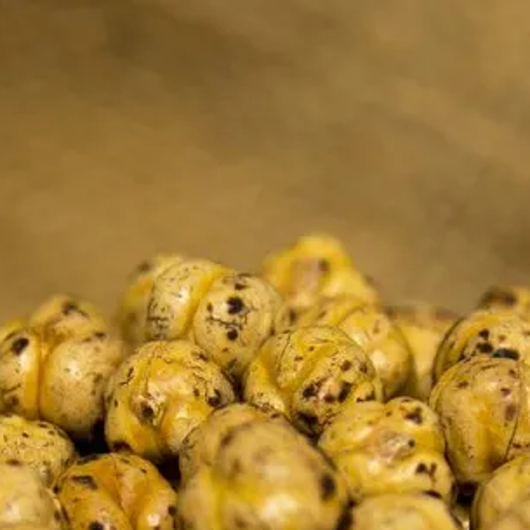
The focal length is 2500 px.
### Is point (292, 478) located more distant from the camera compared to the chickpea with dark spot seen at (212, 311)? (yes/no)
no

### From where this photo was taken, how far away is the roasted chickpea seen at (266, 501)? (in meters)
0.170 m

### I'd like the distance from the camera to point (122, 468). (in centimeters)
19.0 cm

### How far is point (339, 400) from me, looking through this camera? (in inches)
7.5 in

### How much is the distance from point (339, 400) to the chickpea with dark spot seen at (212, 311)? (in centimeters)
1.7 cm

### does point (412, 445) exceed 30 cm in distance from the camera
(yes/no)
no

